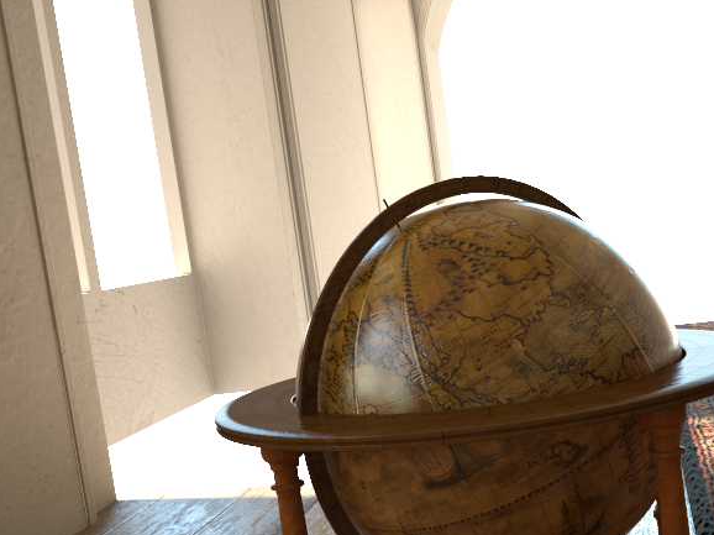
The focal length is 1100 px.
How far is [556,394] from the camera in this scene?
2.12m

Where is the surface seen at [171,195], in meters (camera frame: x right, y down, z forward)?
(-1.67, -0.64, 10.13)

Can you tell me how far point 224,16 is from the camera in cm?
998

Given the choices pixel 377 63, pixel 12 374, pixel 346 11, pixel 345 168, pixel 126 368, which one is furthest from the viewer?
pixel 377 63

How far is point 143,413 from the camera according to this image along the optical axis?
29.0 feet

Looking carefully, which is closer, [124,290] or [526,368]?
[526,368]

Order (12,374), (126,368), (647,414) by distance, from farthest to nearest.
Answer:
(126,368) > (12,374) > (647,414)

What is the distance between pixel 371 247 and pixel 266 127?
7705mm

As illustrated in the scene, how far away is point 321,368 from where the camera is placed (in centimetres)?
234

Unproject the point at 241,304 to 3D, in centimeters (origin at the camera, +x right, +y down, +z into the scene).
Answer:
(-105, 34, 1014)

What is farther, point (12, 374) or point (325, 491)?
point (12, 374)

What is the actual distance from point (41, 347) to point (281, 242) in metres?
4.52

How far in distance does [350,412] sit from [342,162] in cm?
979

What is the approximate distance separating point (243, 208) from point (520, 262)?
7973 mm

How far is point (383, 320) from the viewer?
2.24 metres

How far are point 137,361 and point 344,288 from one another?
6.76m

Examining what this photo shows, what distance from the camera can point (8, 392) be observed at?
5.28 m

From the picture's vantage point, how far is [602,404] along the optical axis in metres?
1.96

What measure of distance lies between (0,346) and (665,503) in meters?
3.92

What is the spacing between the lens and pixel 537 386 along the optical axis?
2.11m

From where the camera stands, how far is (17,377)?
17.6 ft

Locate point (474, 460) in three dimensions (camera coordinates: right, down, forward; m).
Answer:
(0.23, 0.38, 2.12)

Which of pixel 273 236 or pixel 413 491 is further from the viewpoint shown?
pixel 273 236
